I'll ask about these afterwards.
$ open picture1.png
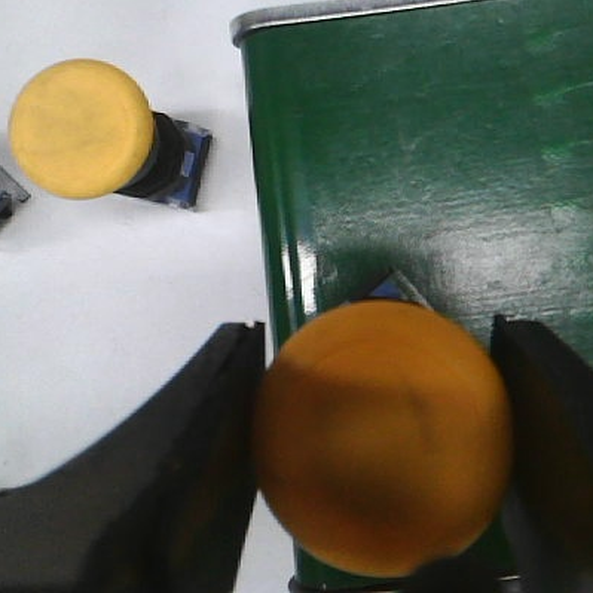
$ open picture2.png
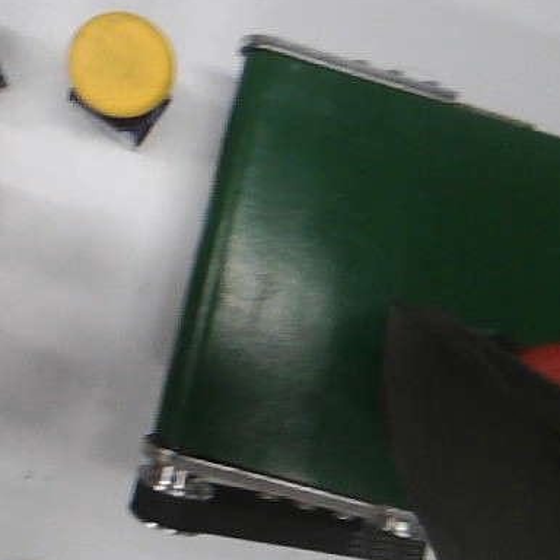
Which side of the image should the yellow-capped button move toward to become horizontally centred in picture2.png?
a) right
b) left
a
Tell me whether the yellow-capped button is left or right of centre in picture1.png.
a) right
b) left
b
